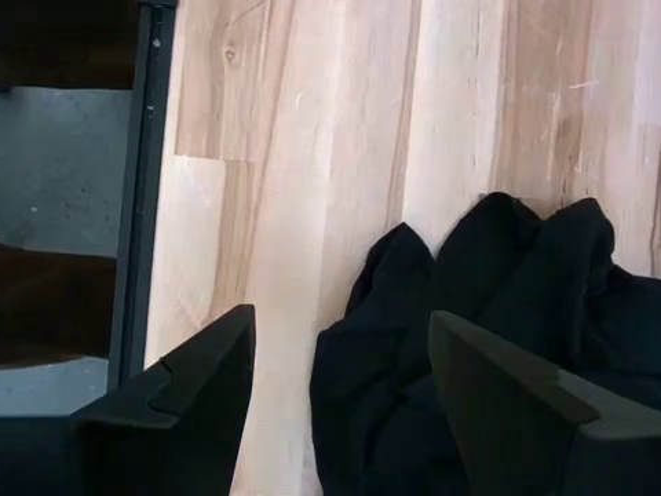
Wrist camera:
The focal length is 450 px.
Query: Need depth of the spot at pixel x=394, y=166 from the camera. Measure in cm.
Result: 26.3 cm
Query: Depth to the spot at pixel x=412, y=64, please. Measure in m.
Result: 0.264 m
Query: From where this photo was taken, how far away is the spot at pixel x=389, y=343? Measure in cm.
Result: 24.4 cm
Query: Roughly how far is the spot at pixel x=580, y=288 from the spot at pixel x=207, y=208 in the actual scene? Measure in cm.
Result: 20.6 cm
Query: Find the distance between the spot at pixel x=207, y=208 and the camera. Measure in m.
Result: 0.254 m
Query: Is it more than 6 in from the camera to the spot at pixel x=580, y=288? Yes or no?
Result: Yes
